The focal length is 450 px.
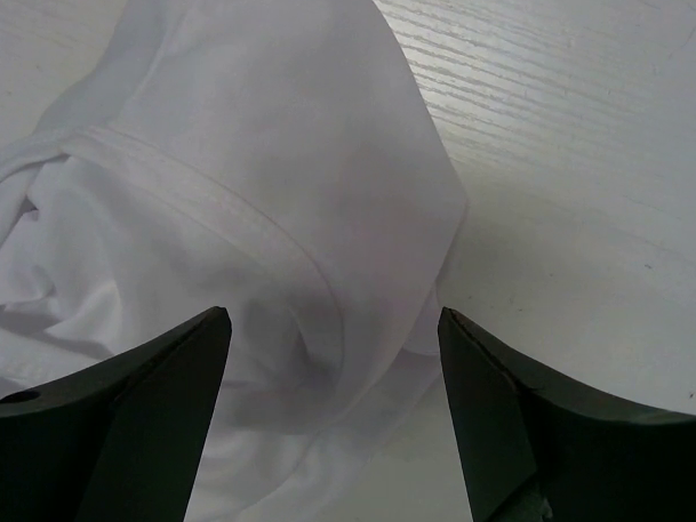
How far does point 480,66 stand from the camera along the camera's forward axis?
7.03 inches

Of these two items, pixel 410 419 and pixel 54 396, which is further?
pixel 410 419

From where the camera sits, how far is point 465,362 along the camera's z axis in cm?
11.5

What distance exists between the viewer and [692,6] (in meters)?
0.164

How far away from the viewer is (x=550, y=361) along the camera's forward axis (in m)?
0.209

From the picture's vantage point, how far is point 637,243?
7.46 inches

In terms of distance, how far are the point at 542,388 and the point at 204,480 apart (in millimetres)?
191

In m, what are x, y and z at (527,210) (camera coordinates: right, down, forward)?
(0.077, -0.022, 0.191)

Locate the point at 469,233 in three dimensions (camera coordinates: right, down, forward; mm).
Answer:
(53, -12, 197)

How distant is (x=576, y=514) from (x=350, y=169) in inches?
5.92

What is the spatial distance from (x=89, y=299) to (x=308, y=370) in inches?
3.53

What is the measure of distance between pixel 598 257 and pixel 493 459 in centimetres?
13.5

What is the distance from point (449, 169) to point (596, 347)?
0.353ft

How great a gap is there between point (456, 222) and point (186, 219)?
0.111 meters

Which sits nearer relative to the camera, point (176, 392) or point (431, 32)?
point (176, 392)

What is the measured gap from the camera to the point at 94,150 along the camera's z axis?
162 millimetres

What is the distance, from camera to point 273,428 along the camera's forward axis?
0.198 metres

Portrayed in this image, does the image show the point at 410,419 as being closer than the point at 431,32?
No

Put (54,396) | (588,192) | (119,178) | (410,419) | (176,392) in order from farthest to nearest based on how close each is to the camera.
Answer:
(410,419) > (588,192) > (119,178) > (176,392) > (54,396)

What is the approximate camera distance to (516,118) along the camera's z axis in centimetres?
18.2

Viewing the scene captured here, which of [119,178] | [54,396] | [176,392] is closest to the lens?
[54,396]

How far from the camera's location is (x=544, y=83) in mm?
177

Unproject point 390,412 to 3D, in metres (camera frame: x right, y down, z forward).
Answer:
(0.022, 0.078, 0.227)
